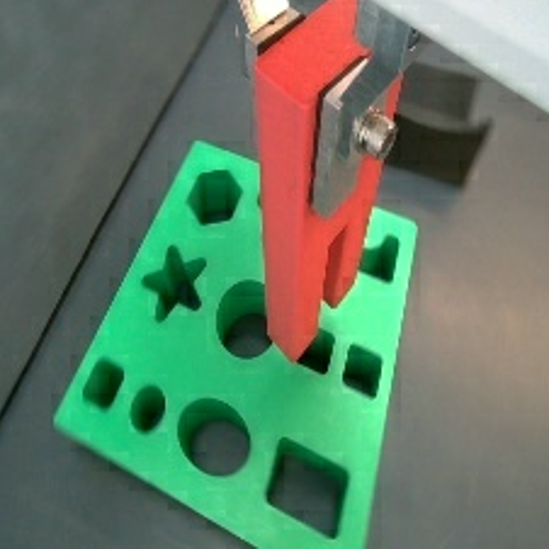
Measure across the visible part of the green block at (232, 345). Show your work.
Real span ≈ 22.7 cm
Edge pixels: (115, 301), (387, 404)
Span in the image = √((387 - 115)² + (404 - 301)²) = 291 px
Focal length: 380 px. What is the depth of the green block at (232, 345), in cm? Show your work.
Depth = focal length · real span / span in the image = 380 · 22.7 / 291 = 29.6 cm
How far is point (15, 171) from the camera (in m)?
0.35
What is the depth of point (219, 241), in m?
0.34
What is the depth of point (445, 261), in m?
0.39
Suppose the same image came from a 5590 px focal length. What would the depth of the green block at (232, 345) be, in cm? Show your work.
Depth = focal length · real span / span in the image = 5590 · 22.7 / 291 = 436.1 cm
